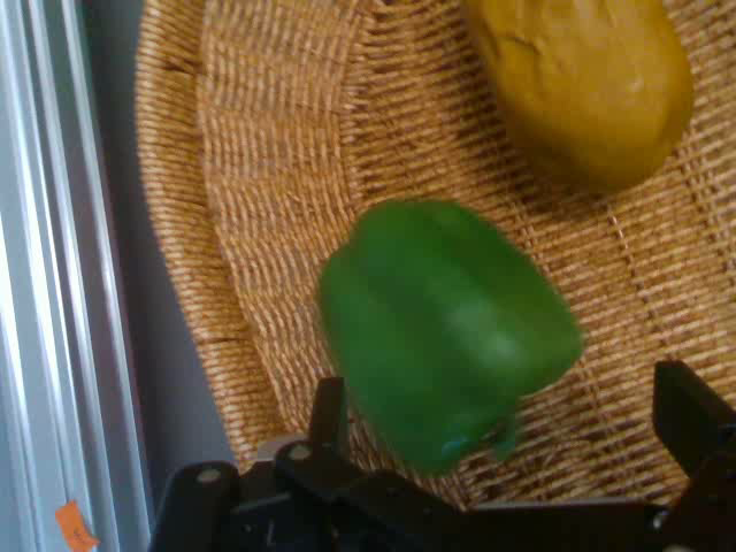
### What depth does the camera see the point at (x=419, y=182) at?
26.7 centimetres.

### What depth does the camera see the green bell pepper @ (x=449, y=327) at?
20.9 centimetres.

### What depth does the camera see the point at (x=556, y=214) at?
24.9 centimetres.

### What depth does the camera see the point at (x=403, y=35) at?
26.5 centimetres.

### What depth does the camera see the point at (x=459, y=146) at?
26.1 centimetres.

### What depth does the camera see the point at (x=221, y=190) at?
26.5 centimetres.

